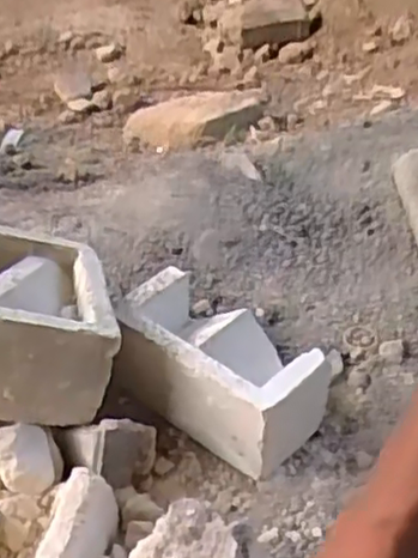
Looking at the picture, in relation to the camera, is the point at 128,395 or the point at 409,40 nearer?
the point at 128,395

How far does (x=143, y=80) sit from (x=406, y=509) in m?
1.50

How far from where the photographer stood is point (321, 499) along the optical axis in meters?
0.71

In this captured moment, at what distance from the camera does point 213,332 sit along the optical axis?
0.74 meters

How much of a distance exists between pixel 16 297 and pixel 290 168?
0.57 meters

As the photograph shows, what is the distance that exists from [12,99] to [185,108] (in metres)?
0.45

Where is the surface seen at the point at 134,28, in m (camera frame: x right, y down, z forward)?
(-0.178, -0.600, 1.987)

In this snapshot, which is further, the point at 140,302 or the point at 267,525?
the point at 140,302

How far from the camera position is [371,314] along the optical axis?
2.852 ft

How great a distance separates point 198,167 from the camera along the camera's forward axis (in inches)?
46.56

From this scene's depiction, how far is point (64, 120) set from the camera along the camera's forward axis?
1655 mm

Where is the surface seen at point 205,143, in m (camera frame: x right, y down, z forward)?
(-0.006, -0.224, 1.351)

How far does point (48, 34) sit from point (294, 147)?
970 mm

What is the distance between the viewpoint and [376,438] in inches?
30.03

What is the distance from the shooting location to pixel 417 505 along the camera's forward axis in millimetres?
384

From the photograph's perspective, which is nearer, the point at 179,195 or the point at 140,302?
the point at 140,302

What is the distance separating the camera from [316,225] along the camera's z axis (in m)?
1.02

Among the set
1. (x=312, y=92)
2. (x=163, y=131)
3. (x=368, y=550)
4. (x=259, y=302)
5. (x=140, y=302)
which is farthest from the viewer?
(x=312, y=92)

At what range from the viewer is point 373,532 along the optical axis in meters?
0.39

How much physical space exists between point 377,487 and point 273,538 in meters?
0.30

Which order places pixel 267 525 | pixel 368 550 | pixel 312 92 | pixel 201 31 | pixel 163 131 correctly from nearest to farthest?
pixel 368 550 < pixel 267 525 < pixel 163 131 < pixel 312 92 < pixel 201 31

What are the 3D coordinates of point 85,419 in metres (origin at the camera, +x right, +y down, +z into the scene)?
(-0.112, 0.128, 0.709)

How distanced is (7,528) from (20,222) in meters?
0.48
